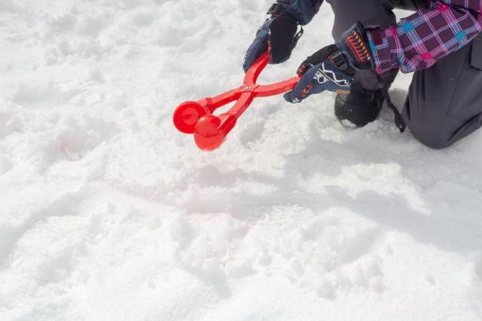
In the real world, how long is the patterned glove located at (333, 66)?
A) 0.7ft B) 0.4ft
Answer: A
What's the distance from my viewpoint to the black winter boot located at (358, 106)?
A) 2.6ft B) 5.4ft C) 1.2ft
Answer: B
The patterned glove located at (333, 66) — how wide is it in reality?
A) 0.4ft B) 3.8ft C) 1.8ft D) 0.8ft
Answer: A
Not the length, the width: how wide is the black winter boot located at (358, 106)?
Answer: 0.3ft.
